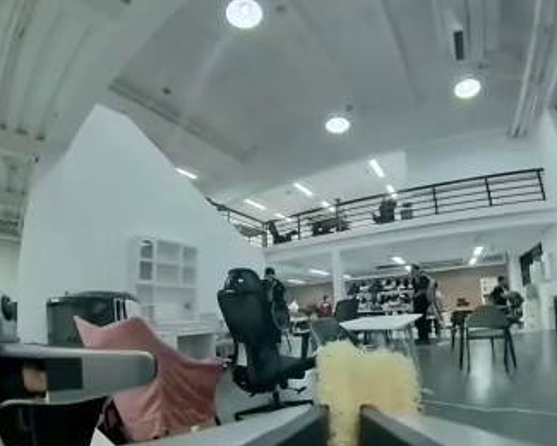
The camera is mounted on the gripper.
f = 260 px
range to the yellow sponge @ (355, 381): 0.1 m
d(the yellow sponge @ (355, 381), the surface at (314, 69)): 5.0 m
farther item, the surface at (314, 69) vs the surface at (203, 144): the surface at (203, 144)
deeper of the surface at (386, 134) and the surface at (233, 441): the surface at (386, 134)
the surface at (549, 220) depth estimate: 3.1 m
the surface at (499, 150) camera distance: 4.1 m
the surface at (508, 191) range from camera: 3.8 m
